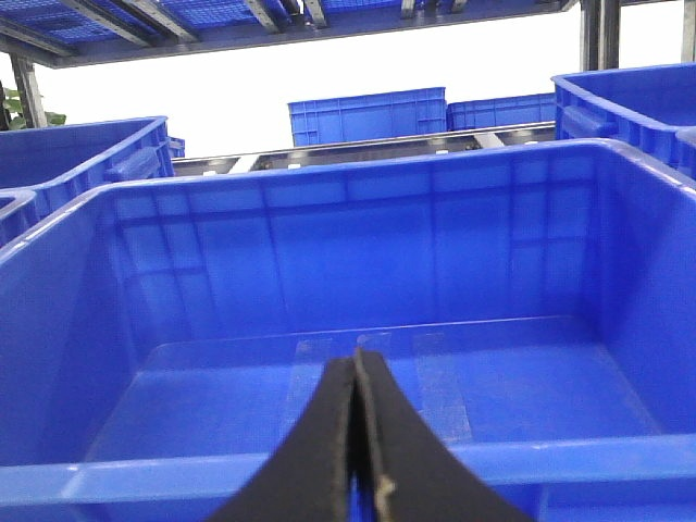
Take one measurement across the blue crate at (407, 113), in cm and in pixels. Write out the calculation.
Real span: about 42.9 cm
Opposite edges: (291, 125), (445, 109)
Span in the image = sqrt((445 - 291)^2 + (125 - 109)^2) = 155 px
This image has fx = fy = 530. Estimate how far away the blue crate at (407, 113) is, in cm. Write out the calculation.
Distance from the camera = focal length * real span / span in the image = 530 * 42.9 / 155 = 146.7 cm
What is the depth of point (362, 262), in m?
0.47
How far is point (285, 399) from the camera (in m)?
0.44
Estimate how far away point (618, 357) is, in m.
0.42
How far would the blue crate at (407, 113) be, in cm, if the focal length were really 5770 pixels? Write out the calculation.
Distance from the camera = focal length * real span / span in the image = 5770 * 42.9 / 155 = 1597.0 cm
